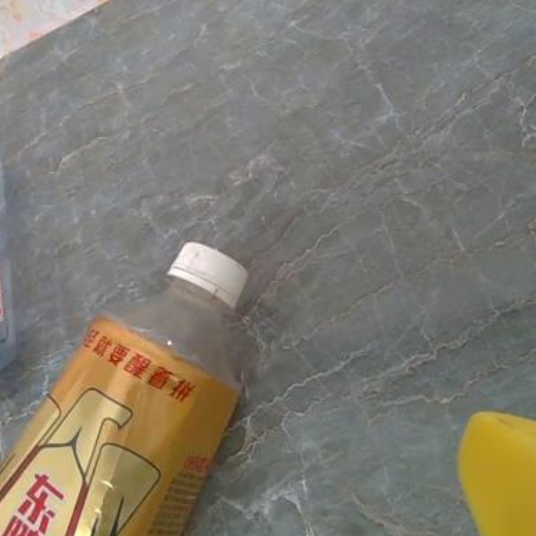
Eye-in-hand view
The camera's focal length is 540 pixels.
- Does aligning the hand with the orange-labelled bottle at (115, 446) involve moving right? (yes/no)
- No.
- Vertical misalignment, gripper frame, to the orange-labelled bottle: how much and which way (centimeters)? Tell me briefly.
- Target offset 6.8 centimeters down.
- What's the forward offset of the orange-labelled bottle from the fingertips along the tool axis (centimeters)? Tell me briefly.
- The orange-labelled bottle: 6.0 centimeters.
